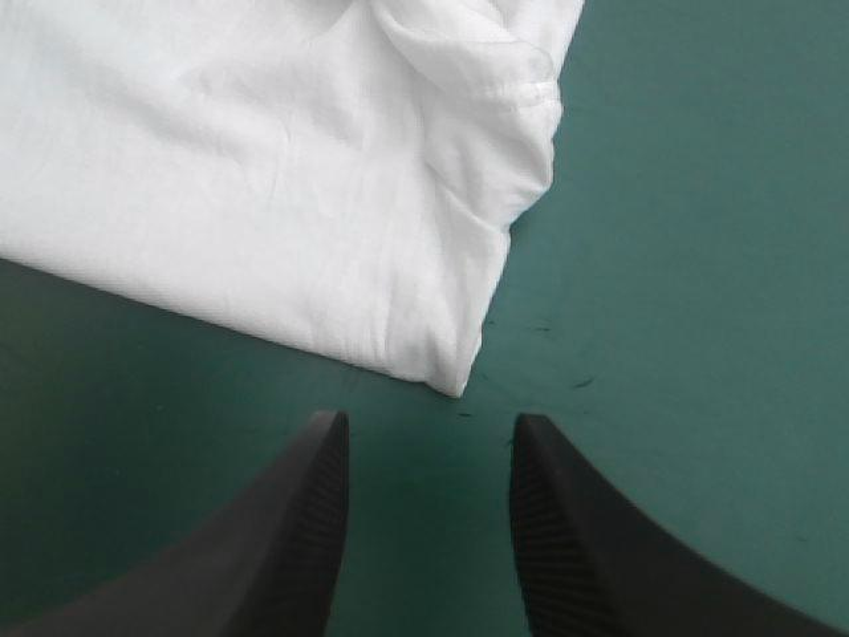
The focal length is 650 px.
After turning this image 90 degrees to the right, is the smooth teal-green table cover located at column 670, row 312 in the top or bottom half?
Bottom.
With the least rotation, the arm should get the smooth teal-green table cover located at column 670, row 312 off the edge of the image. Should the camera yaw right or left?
Left.
